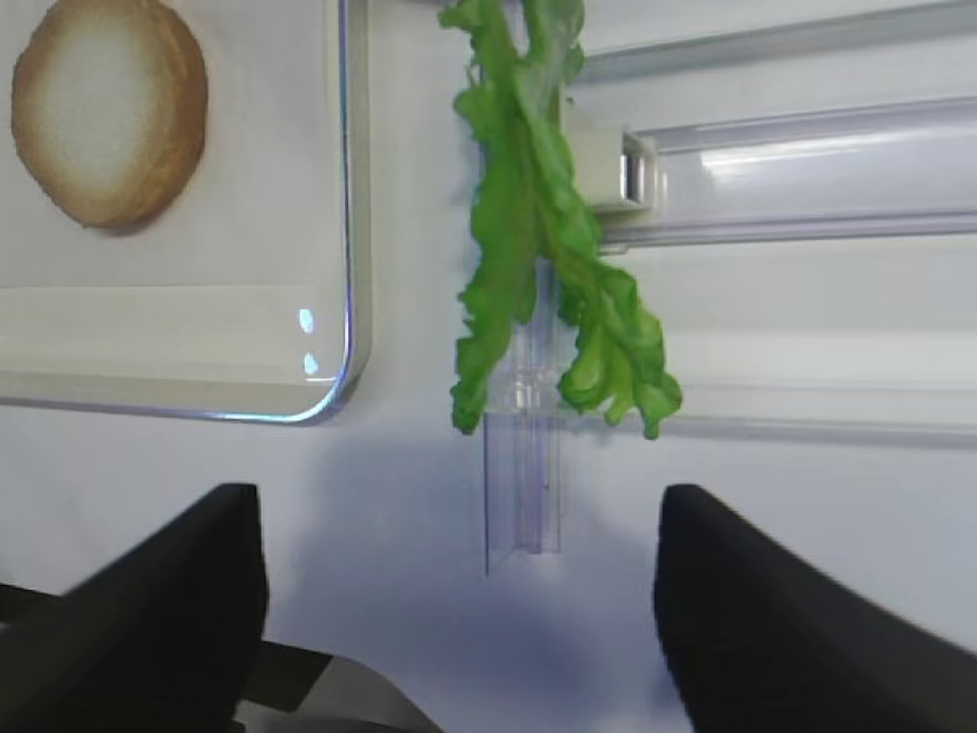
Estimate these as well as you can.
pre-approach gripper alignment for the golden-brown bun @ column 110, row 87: left 137 millimeters; up 54 millimeters
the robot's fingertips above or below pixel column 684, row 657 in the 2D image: above
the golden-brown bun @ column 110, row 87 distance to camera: 310 millimeters
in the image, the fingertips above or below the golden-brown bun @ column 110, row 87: below
